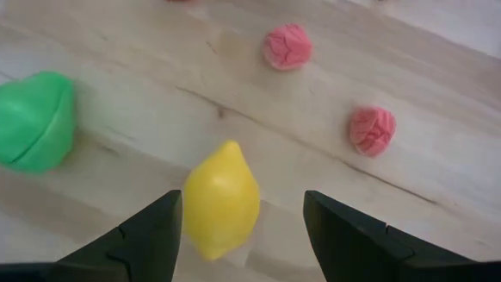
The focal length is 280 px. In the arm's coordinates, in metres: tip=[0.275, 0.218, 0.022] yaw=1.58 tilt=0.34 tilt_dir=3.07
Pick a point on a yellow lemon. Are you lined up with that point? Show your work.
Yellow lemon: pixel (220, 200)
Spot straight below the gripper: (243, 189)
Gap right in the image ≈ -0.012 m
Gap up in the image ≈ -0.005 m
Image right, in the arm's axes = (cos(yaw), sin(yaw)) = (cos(1.58), sin(1.58)) = (-0.009, 1.000)
Image up, in the arm's axes = (-sin(yaw), cos(yaw)) = (-1.000, -0.009)
Move = gap right · image right + gap up · image up = -0.012 · (-0.009, 1.000) + (-0.005) · (-1.000, -0.009) = (0.005, -0.012) m
Goal = tip + move = (0.275, 0.218) + (0.005, -0.012) = (0.280, 0.206) m
Distance to move = √(0.005² + (-0.012)²) = 0.013 m
Lined up (within 0.02 m)? 0.013 < 0.02, so yes
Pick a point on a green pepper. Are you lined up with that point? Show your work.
Green pepper: pixel (16, 116)
Spot straight below the gripper: (243, 189)
Gap right in the image ≈ -0.116 m
Gap up in the image ≈ 0.037 m
Image right, in the arm's axes = (cos(yaw), sin(yaw)) = (cos(1.58), sin(1.58)) = (-0.009, 1.000)
Image up, in the arm's axes = (-sin(yaw), cos(yaw)) = (-1.000, -0.009)
Move = gap right · image right + gap up · image up = -0.116 · (-0.009, 1.000) + 0.037 · (-1.000, -0.009) = (-0.036, -0.116) m
Goal = tip + move = (0.275, 0.218) + (-0.036, -0.116) = (0.239, 0.102) m
Distance to move = √((-0.036)² + (-0.116)²) = 0.121 m
Lined up (within 0.02 m)? 0.121 ≥ 0.02, so no
